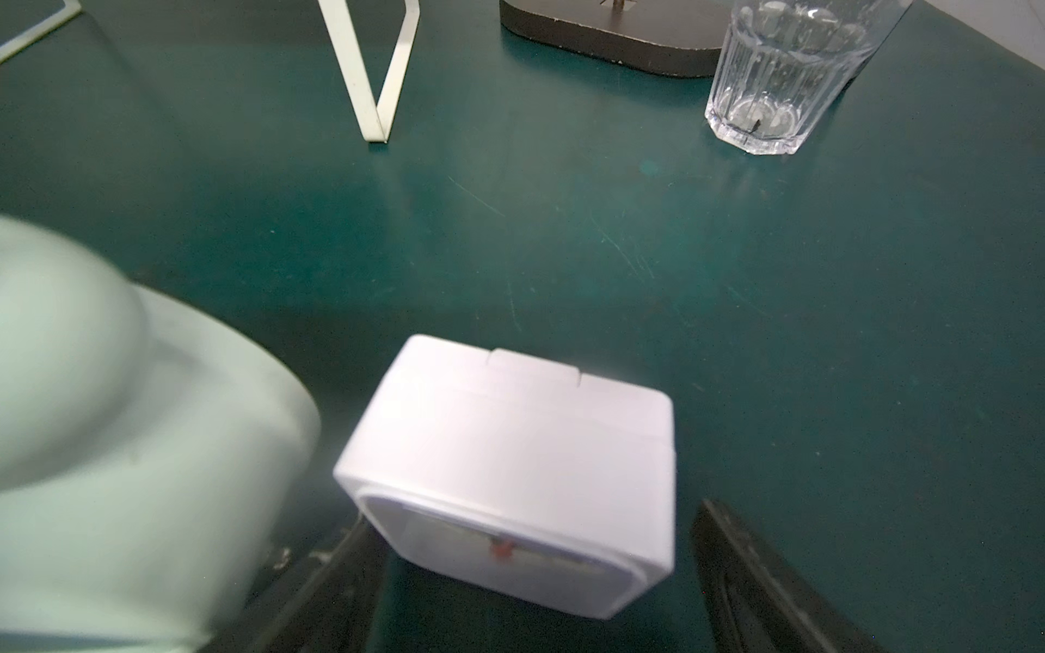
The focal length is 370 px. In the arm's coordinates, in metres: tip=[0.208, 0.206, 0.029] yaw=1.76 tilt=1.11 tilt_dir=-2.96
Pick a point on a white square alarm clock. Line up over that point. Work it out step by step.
White square alarm clock: at (506, 466)
Where the gripper would land: (537, 526)
Error right in the image ≈ -0.006 m
Error up in the image ≈ 0.004 m
Image right, in the arm's axes = (cos(yaw), sin(yaw)) = (cos(1.76), sin(1.76)) = (-0.188, 0.982)
Image up, in the arm's axes = (-sin(yaw), cos(yaw)) = (-0.982, -0.188)
Move = error right * image right + error up * image up = -0.006 * (-0.188, 0.982) + 0.004 * (-0.982, -0.188) = (-0.003, -0.007) m
New position = tip + move = (0.208, 0.206) + (-0.003, -0.007) = (0.205, 0.199) m
Length of the move = sqrt((-0.003)^2 + (-0.007)^2) = 0.008 m
Lined up to begin with (within 0.02 m)? 0.008 < 0.02, so yes
